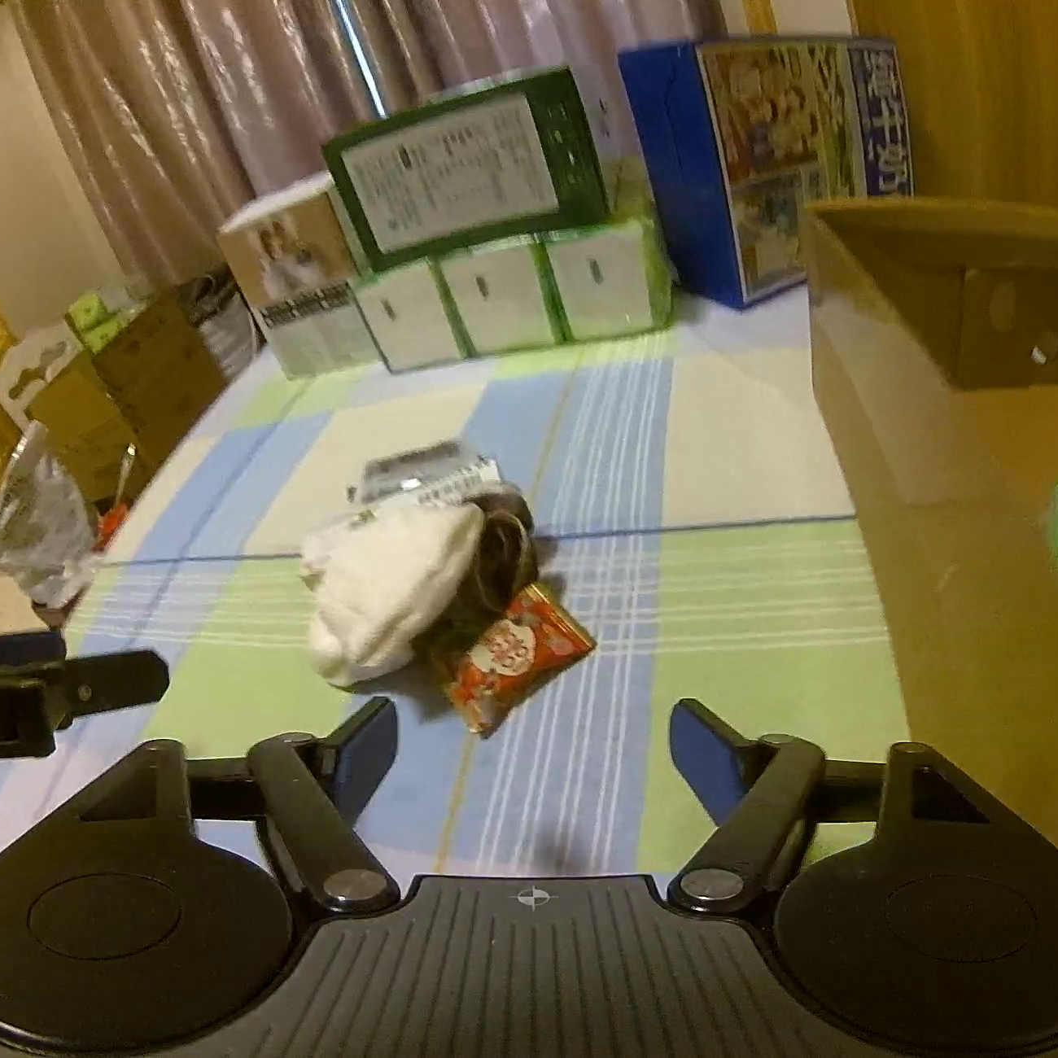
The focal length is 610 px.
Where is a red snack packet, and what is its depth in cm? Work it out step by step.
Pixel: (535, 637)
Opposite edges: (452, 704), (566, 613)
Span in pixels = sqrt((566 - 452)^2 + (704 - 613)^2) = 146 px
Actual span: about 6.7 cm
Depth = focal length * actual span / span in pixels = 610 * 6.7 / 146 = 28.0 cm
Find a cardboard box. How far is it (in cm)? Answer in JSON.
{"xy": [753, 130], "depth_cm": 35.3}
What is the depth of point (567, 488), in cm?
35.9
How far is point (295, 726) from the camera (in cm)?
29.1
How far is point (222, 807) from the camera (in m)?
0.078
